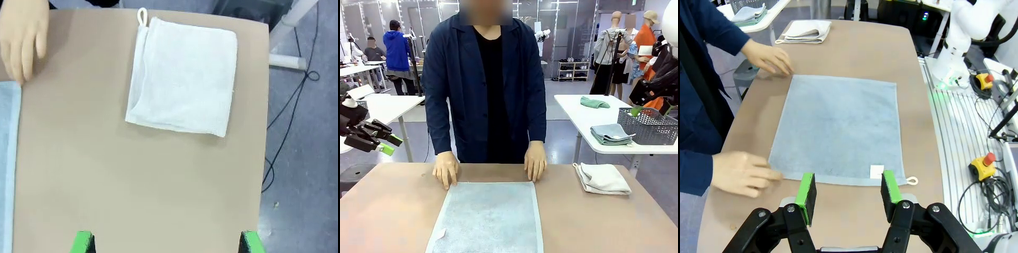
**Report the point-to-point distance between the cream-white towel at (183, 75) and the surface at (265, 33).
a) 27.5 cm
b) 40.7 cm
c) 60.0 cm
d) 18.6 cm**
d

**Report the depth difference of the surface at (278, 11) with respect to the surface at (222, 251).
a) 59.8 cm
b) 29.9 cm
c) 119.5 cm**
a

**Can you see whether the cream-white towel at (183, 75) or the surface at (276, 82) is farther from the camera?
a) the surface at (276, 82)
b) the cream-white towel at (183, 75)**
a

**Say whether the surface at (66, 229) is located less than 36 cm from the camera that shot this.
a) Yes
b) No**
b

**Please determine how far apart the surface at (222, 251) and the surface at (236, 120) are.
a) 22.9 cm
b) 33.6 cm**
a

**How much distance separates the camera from the surface at (265, 33)?
a) 54.0 cm
b) 28.9 cm
c) 100.7 cm**
a

**Find the depth of the surface at (222, 9).
a) 72.7 cm
b) 119.2 cm**
b

